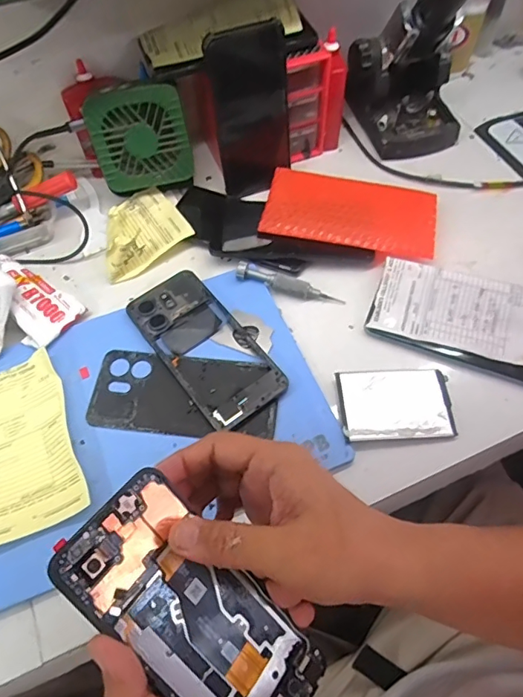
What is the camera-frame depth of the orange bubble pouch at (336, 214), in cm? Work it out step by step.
Edge pixels: (266, 201), (435, 228)
Actual size parallel to the image plane ≈ 18.0 cm
Size in pixels = sqrt((435 - 266)^2 + (228 - 201)^2) = 171 px
Focal length ≈ 490 px
Distance = focal length * actual size / size in pixels = 490 * 18.0 / 171 = 51.6 cm
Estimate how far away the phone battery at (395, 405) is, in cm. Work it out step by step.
Edge pixels: (338, 408), (451, 402)
Actual size parallel to the image plane ≈ 9.7 cm
Size in pixels = sqrt((451 - 338)^2 + (408 - 402)^2) = 113 px
Distance = focal length * actual size / size in pixels = 490 * 9.7 / 113 = 42.1 cm
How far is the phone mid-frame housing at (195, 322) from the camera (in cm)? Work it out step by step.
Edge pixels: (161, 283), (258, 414)
Actual size parallel to the image plane ≈ 14.9 cm
Size in pixels = sqrt((258 - 161)^2 + (414 - 283)^2) = 163 px
Distance = focal length * actual size / size in pixels = 490 * 14.9 / 163 = 44.8 cm
